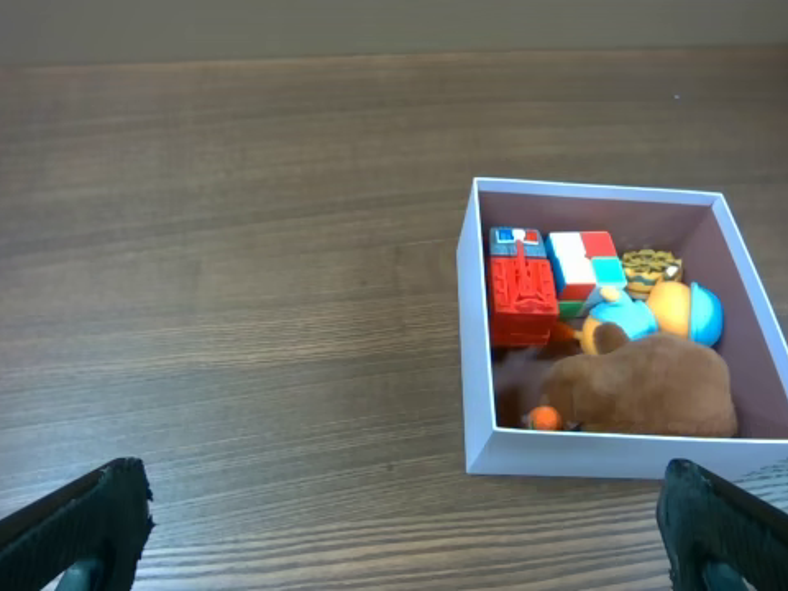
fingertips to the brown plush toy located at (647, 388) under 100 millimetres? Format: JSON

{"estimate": false}

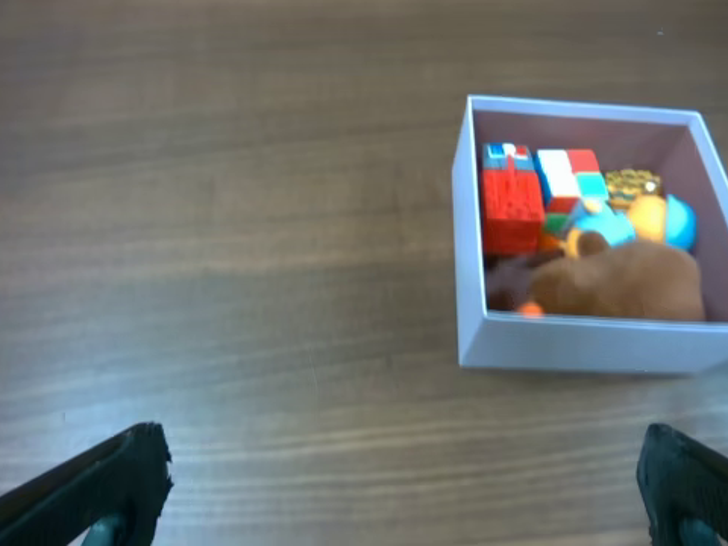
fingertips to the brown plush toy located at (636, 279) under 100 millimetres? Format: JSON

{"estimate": false}

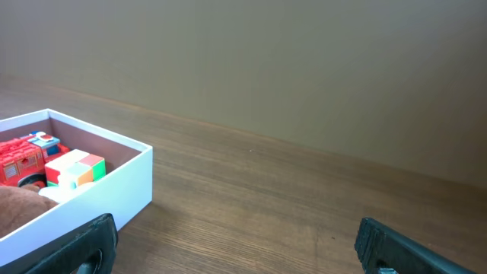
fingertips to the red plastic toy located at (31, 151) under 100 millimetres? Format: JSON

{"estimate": false}

